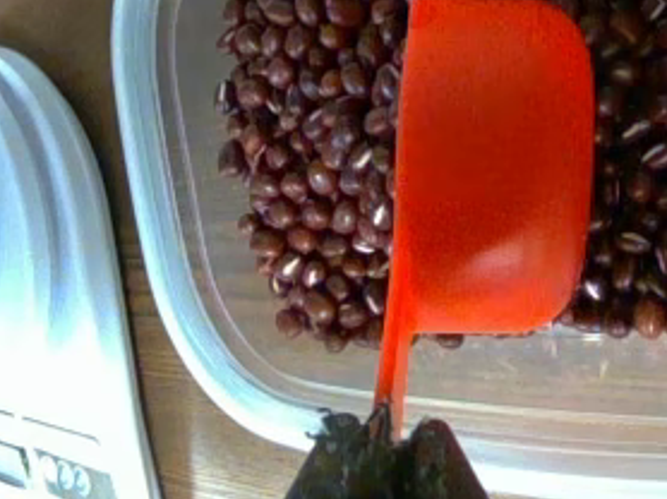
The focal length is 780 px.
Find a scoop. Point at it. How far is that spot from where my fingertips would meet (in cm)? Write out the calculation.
Where the fingertips would meet: at (399, 458), depth ≈ 9.5 cm
Scoop: at (495, 92), depth ≈ 10.9 cm
Forward = object depth − fingertip depth = 10.9 − 9.5 = 1.4 cm
Right of the fingertips ≈ 1.3 cm
Down from the fingertips ≈ -4.6 cm
Straight-line distance = √(forward² + right² + down²) = √(1.4² + 1.3² + (-4.6)²) = 5.0 cm
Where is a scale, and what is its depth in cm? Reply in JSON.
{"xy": [37, 363], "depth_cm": 31.5}
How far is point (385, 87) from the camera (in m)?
0.15
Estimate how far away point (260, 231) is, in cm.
17.6
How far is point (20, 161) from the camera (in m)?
0.29
